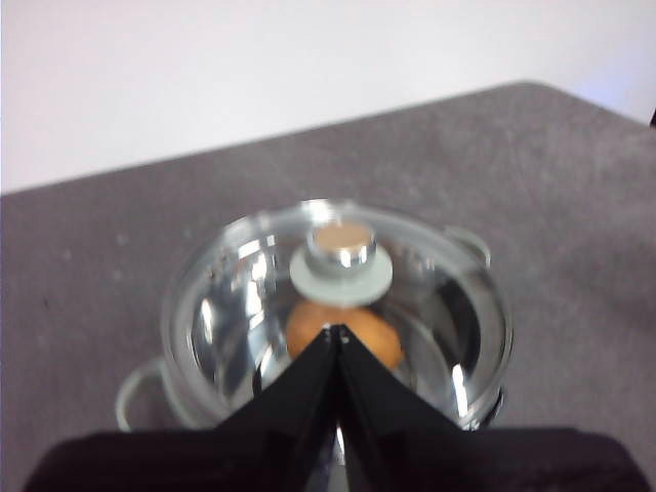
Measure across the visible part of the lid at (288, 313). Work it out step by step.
Physical span ≈ 23.7 cm
Edges: (163, 313), (505, 313)
Apparent span = 505 - 163 = 342 px
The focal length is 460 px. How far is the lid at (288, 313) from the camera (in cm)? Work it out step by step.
Distance = focal length * physical span / apparent span = 460 * 23.7 / 342 = 31.9 cm
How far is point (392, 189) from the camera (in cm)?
70.2
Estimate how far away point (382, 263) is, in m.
0.305
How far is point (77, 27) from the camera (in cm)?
59.9
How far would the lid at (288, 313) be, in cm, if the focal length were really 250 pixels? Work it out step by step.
Distance = focal length * physical span / apparent span = 250 * 23.7 / 342 = 17.3 cm
